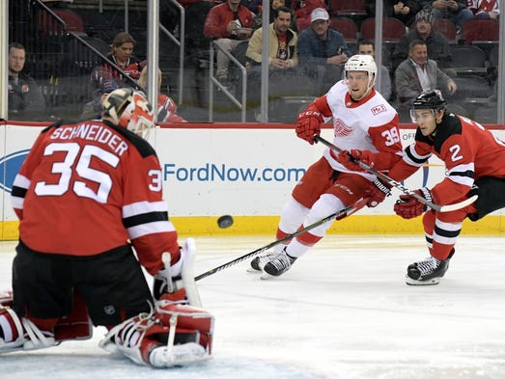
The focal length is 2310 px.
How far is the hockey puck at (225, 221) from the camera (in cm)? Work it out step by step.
Opposite edges: (217, 221), (233, 221)
Actual size: about 9.7 cm
Apparent size = 233 - 217 = 16 px
Distance from the camera = focal length * actual size / apparent size = 2310 * 9.7 / 16 = 1400.4 cm
